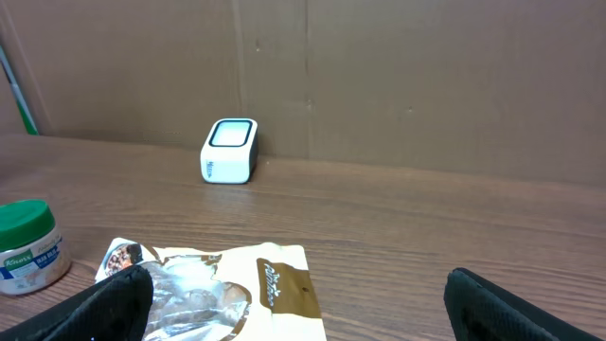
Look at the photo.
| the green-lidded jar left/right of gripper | left |
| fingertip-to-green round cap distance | 0.367 meters |
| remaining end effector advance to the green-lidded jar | 0.181 meters |
